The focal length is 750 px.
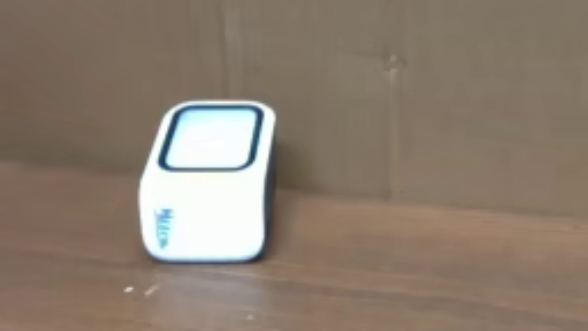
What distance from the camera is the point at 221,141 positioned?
581mm

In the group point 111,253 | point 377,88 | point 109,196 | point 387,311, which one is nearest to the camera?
point 387,311

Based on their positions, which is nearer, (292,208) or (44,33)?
(292,208)

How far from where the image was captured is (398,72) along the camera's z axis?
61.4 cm

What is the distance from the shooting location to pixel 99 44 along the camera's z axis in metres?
0.720

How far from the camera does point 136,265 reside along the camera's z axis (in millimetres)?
565

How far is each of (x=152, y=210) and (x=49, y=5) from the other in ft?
0.915

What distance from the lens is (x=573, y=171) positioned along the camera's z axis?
1.914ft

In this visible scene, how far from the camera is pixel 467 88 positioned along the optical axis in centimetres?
59.5

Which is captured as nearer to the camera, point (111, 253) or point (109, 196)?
point (111, 253)

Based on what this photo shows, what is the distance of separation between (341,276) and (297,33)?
21.9 centimetres

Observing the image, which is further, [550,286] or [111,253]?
[111,253]

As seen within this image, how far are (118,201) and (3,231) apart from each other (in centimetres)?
9.5

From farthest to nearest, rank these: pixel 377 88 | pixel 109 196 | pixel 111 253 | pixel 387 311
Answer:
pixel 109 196
pixel 377 88
pixel 111 253
pixel 387 311

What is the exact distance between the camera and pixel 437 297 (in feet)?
1.622

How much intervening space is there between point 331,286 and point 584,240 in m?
0.209

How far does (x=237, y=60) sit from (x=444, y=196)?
214mm

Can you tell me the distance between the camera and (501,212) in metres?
0.619

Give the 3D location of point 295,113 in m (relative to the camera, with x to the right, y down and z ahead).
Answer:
(0.004, -0.044, 0.665)

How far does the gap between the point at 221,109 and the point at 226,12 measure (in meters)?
0.095

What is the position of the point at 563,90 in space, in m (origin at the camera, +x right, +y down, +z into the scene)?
(0.211, -0.059, 0.564)

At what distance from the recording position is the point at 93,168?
2.500ft

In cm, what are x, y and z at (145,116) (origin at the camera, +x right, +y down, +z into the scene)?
(-13.4, -4.5, 72.8)
